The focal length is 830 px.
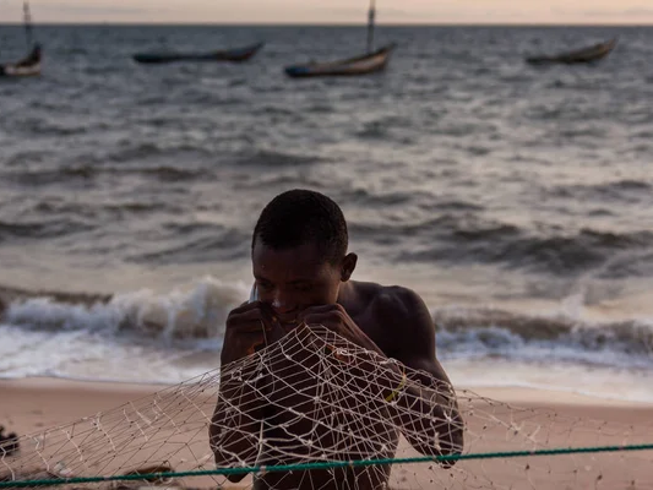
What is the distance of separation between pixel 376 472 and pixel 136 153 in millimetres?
16505

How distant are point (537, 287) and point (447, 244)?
2094 mm

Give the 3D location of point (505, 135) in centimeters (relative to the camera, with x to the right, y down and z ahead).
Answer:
(455, -279, 2105)

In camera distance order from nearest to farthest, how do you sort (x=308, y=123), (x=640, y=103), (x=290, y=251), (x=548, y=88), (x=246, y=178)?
(x=290, y=251) → (x=246, y=178) → (x=308, y=123) → (x=640, y=103) → (x=548, y=88)

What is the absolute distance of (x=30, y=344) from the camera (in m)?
7.04

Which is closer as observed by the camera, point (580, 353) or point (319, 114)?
point (580, 353)

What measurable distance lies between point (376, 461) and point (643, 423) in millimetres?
3946

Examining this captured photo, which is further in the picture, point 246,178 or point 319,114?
point 319,114

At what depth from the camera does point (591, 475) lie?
450cm

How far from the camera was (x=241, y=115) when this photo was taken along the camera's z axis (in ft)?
83.7

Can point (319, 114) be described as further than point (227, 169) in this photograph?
Yes

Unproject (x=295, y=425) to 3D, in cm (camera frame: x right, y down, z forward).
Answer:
(-9, 55, 253)

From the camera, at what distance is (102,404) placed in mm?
5726

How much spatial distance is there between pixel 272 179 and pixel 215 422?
13.5 meters

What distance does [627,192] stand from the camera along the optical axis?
13.8 meters

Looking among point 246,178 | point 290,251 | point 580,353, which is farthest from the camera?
point 246,178

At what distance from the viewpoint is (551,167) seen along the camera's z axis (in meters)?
16.5

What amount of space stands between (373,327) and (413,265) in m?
7.45

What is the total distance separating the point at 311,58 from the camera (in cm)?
6324

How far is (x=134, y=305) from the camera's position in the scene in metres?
7.83

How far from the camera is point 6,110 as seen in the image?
86.5 ft

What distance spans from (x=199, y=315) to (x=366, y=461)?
5851mm

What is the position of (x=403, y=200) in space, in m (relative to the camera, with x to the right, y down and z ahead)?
(1.27, -0.74, 13.61)
